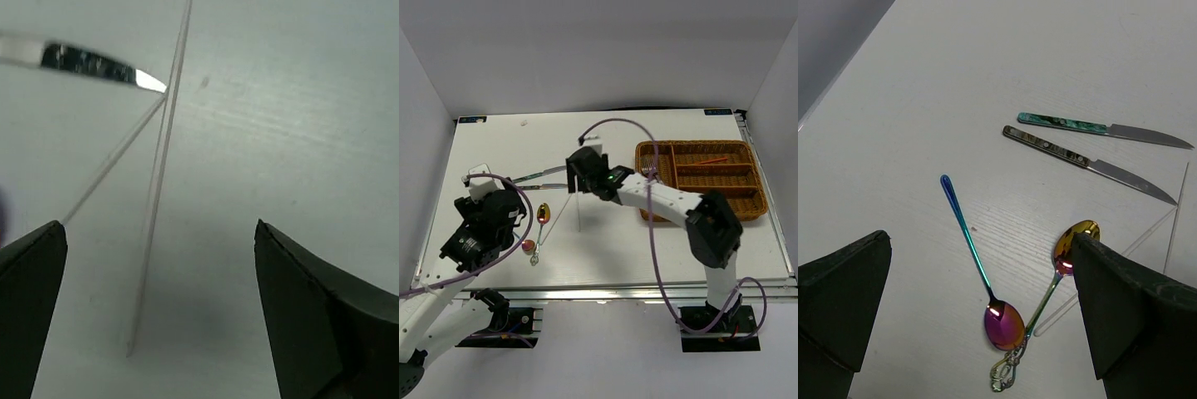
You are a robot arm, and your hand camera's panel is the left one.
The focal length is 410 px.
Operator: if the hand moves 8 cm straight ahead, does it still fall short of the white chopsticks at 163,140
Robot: yep
